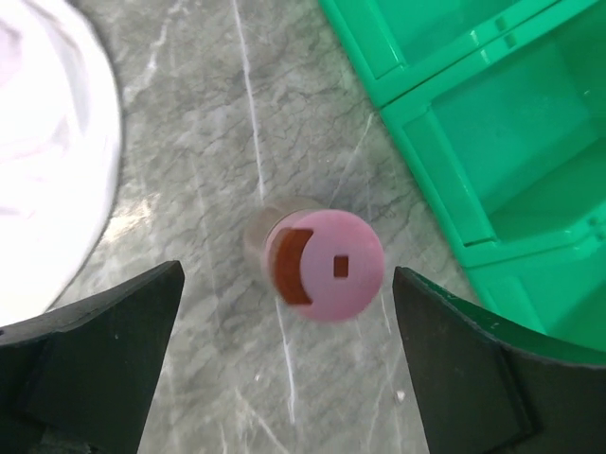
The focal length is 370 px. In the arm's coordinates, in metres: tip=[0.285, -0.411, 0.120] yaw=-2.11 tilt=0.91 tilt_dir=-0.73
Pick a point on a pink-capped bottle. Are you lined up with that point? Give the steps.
Pink-capped bottle: at (318, 254)
Spot straight below the gripper: (287, 273)
Error right in the picture ~ 0.012 m
Error up in the picture ~ 0.008 m
Picture right, in the arm's axes = (cos(yaw), sin(yaw)) = (cos(-2.11), sin(-2.11)) = (-0.513, -0.858)
Picture up, in the arm's axes = (-sin(yaw), cos(yaw)) = (0.858, -0.513)
Move = error right * picture right + error up * picture up = 0.012 * (-0.513, -0.858) + 0.008 * (0.858, -0.513) = (0.001, -0.014) m
New position = tip + move = (0.285, -0.411) + (0.001, -0.014) = (0.286, -0.425) m
Distance to move = sqrt(0.001**2 + (-0.014)**2) = 0.014 m
Lined up (within 0.02 m)? 0.014 < 0.02, so yes
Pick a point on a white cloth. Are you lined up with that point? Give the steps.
White cloth: at (60, 108)
Spot straight below the gripper: (287, 273)
Error right in the picture ~ -0.116 m
Error up in the picture ~ 0.085 m
Picture right, in the arm's axes = (cos(yaw), sin(yaw)) = (cos(-2.11), sin(-2.11)) = (-0.513, -0.858)
Picture up, in the arm's axes = (-sin(yaw), cos(yaw)) = (0.858, -0.513)
Move = error right * picture right + error up * picture up = -0.116 * (-0.513, -0.858) + 0.085 * (0.858, -0.513) = (0.132, 0.056) m
New position = tip + move = (0.285, -0.411) + (0.132, 0.056) = (0.417, -0.355) m
Distance to move = sqrt(0.132**2 + 0.056**2) = 0.143 m
Lined up (within 0.02 m)? 0.143 >= 0.02, so no
